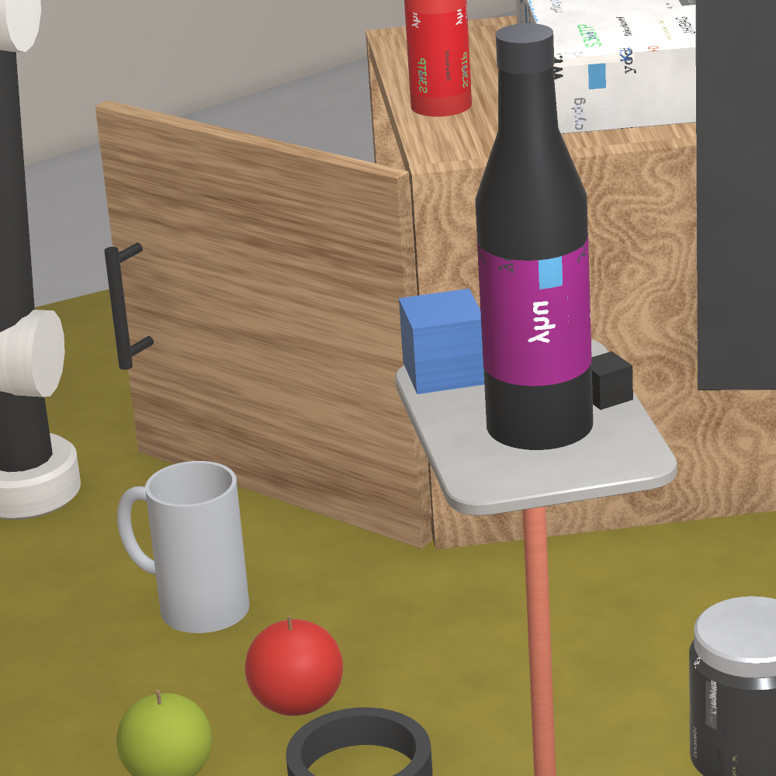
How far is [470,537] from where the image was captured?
188.3cm

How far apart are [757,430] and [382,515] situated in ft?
0.954

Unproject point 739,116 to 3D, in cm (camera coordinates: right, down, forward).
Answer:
(24.3, -18.7, 171.4)

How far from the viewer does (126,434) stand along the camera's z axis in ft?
6.822

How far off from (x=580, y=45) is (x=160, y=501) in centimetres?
44.4

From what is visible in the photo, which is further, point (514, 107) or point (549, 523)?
point (549, 523)

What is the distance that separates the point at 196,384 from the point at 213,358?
3.6cm

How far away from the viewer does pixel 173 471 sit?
180.7cm

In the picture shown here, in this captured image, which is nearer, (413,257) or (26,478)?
(413,257)

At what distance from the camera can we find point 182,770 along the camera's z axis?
161.5cm

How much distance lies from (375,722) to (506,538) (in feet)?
0.895

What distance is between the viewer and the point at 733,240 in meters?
1.758

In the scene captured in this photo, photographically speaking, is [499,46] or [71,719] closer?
[499,46]

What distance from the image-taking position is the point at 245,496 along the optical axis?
1974 millimetres

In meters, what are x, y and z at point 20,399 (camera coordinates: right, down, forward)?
(-0.287, 0.009, 1.935)

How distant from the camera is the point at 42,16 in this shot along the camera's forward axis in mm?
4775

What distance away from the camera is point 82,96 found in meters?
4.893
